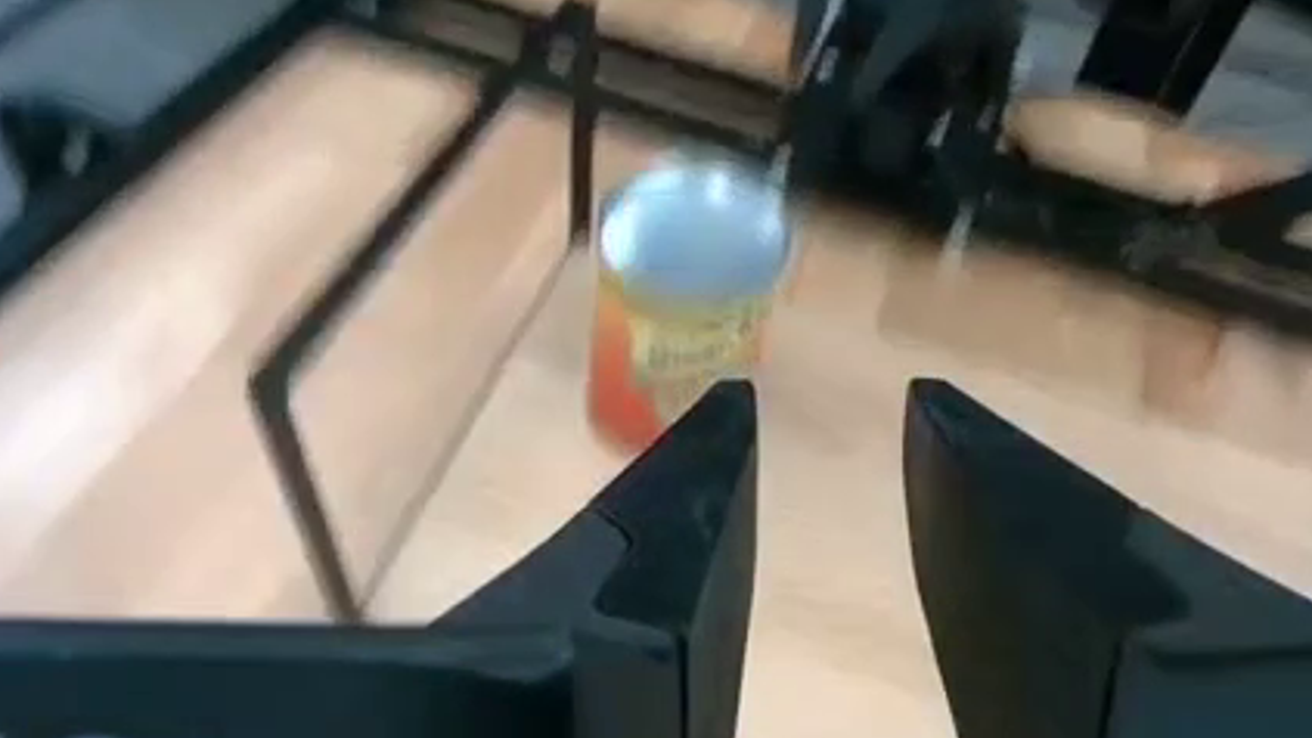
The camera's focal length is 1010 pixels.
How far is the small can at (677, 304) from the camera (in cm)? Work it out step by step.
Actual size: about 5.9 cm
Opposite edges: (596, 300), (766, 310)
Size in pixels = sqrt((766 - 596)^2 + (310 - 300)^2) = 170 px
Distance = focal length * actual size / size in pixels = 1010 * 5.9 / 170 = 35.1 cm
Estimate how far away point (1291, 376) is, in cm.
53.9
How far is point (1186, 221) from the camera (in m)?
0.536
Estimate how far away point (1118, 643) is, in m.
0.058
